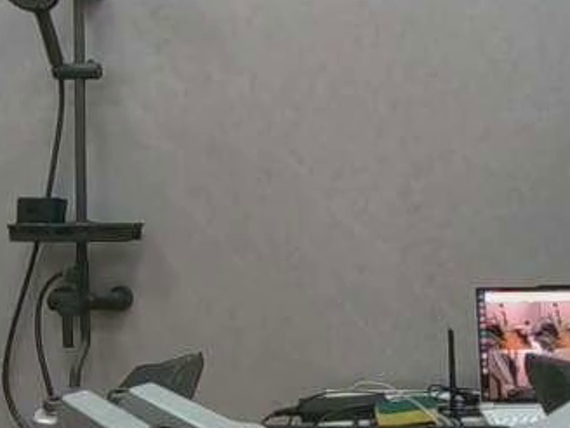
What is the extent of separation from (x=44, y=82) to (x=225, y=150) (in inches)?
17.88

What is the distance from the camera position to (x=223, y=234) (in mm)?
1410

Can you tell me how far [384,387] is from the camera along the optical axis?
138.2 cm

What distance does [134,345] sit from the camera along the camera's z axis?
1.46 m

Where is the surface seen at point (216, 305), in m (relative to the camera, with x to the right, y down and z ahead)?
(-0.151, 0.206, 1.422)

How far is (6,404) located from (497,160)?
1280 millimetres

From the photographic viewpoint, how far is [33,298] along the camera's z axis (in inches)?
58.15

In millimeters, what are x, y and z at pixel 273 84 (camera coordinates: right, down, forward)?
(-20, -297, 1376)

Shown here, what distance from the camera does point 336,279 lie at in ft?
4.53

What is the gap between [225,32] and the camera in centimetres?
138.3

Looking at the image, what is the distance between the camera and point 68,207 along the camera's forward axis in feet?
4.75

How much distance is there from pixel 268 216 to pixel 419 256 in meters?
0.35

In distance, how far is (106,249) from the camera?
1451 millimetres

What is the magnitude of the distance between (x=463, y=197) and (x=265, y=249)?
0.46m

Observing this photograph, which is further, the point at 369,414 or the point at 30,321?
the point at 30,321

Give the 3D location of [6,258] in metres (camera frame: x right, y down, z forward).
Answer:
(-0.646, 0.100, 1.484)

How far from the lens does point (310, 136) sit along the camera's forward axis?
4.502 feet

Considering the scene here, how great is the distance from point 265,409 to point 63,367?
0.48 metres

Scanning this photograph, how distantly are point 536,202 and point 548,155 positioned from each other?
11.0 centimetres
